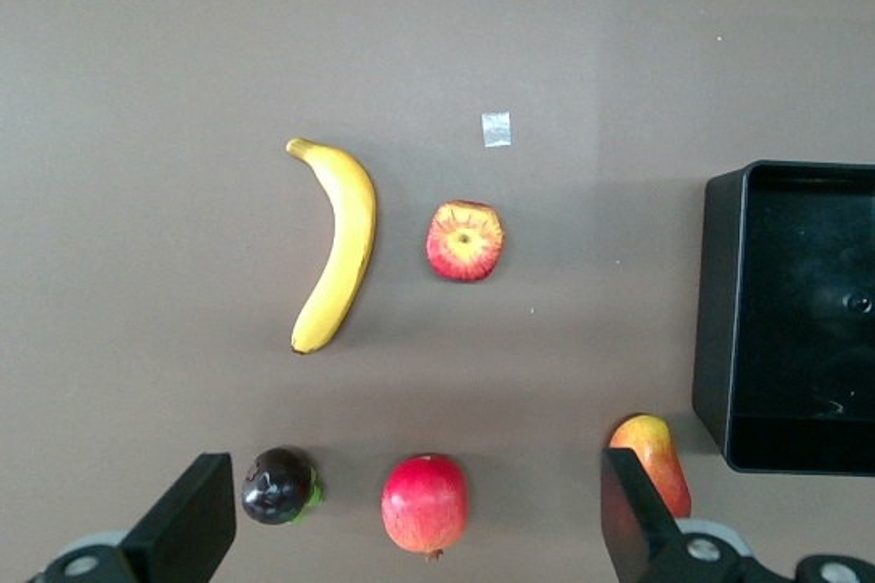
### How much distance lies between the red fruit at (x=426, y=488) and the box at (x=833, y=322), point to point?
39.8 cm

### The apple at (x=464, y=231): how wide?
6.1 cm

### How far away does the apple at (x=464, y=231) sit from the point where this was shot?
51.1 cm

### the red fruit at (x=426, y=488), width
7.3 cm

